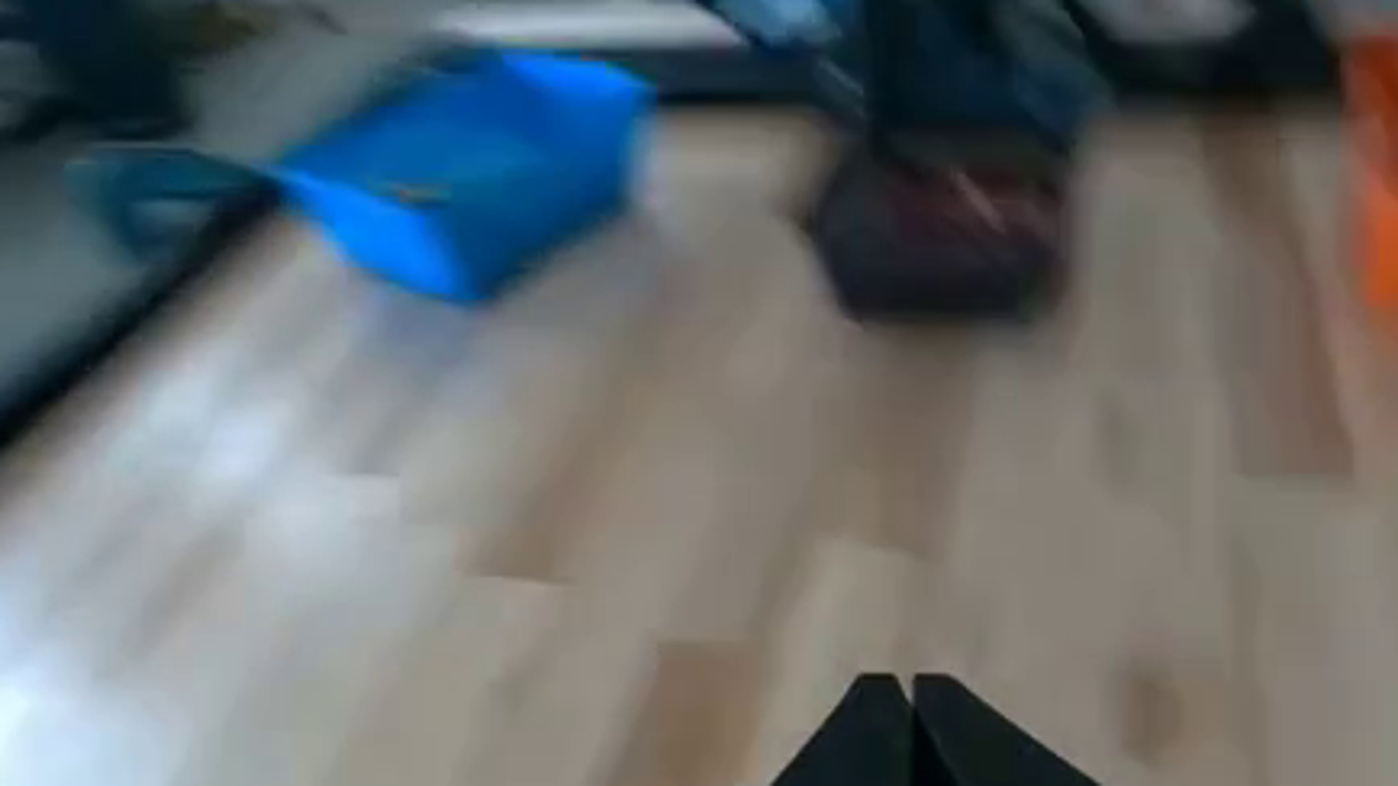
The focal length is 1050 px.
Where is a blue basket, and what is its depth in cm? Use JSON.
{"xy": [478, 140], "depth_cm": 57.3}
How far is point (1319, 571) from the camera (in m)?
0.326
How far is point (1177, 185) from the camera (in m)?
0.504
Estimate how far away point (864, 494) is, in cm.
37.3
